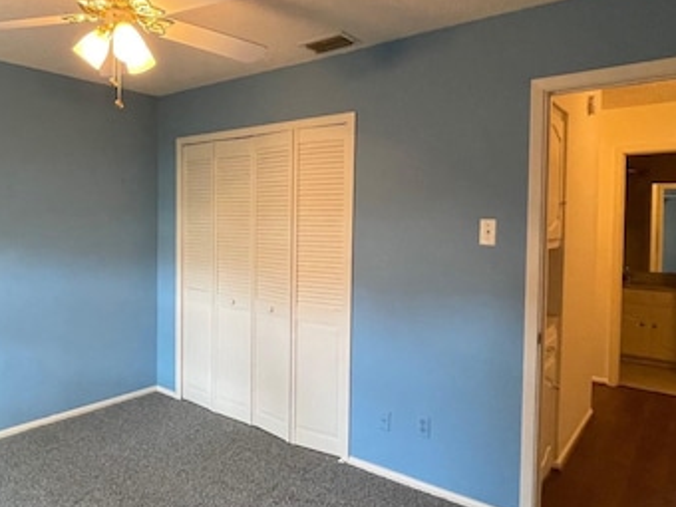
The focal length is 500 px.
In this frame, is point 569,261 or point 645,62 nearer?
point 645,62

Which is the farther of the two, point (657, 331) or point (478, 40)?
point (657, 331)

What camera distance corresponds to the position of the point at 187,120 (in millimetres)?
3722

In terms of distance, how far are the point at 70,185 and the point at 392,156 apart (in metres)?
2.23

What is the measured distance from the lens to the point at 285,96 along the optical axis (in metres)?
3.23

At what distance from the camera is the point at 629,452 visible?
3627 millimetres

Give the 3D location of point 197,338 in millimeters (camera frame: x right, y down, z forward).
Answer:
(-1119, 656, 3815)

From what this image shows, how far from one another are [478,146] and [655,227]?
14.6 ft

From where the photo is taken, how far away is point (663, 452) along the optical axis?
12.0ft

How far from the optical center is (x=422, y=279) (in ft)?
9.19

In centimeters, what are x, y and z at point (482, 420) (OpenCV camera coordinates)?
(67, 81, 266)

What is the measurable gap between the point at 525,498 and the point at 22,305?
3090 mm

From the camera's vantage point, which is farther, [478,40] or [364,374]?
[364,374]

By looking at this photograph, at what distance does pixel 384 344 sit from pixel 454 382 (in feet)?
1.37

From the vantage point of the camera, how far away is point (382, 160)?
2.89 meters

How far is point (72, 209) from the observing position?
10.9 ft

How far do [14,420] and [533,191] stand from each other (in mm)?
3372

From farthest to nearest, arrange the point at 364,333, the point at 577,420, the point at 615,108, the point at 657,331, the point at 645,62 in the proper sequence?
the point at 657,331 → the point at 615,108 → the point at 577,420 → the point at 364,333 → the point at 645,62

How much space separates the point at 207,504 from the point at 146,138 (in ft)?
8.85

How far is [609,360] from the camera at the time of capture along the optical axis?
513 centimetres

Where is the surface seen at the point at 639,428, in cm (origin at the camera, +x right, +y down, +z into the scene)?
(209, 124, 404)

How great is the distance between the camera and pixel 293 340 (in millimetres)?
3308

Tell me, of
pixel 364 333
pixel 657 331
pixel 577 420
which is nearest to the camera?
pixel 364 333
